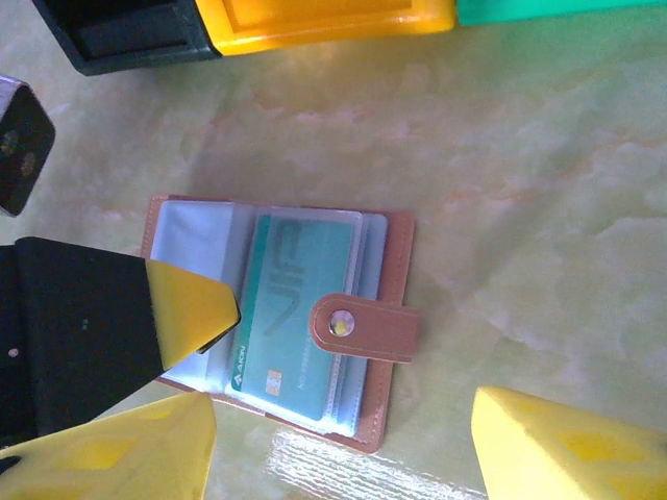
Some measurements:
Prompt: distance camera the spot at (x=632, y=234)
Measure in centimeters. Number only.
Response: 14.4

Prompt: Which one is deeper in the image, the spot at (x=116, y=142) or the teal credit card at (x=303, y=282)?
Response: spot at (x=116, y=142)

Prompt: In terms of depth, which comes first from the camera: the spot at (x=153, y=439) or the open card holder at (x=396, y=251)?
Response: spot at (x=153, y=439)

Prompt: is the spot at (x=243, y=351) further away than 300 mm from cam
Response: nope

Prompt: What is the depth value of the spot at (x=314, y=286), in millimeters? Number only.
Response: 184

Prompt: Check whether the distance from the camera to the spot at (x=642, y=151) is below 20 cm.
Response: yep

